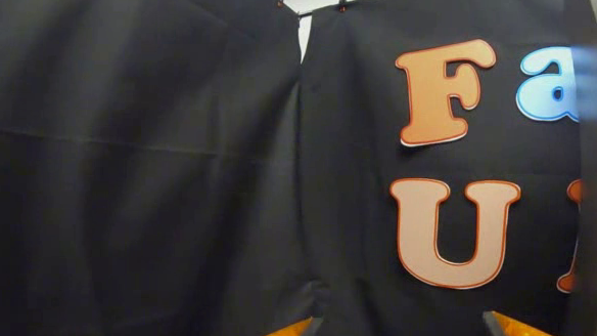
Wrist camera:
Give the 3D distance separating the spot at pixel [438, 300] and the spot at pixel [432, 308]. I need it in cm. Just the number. 3.1
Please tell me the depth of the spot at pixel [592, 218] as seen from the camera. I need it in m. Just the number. 0.350
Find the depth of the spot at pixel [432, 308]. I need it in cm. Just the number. 71.9
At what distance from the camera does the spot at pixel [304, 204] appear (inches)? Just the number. 38.1
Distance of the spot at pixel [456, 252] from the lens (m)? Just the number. 0.698
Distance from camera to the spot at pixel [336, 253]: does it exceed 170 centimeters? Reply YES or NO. NO.
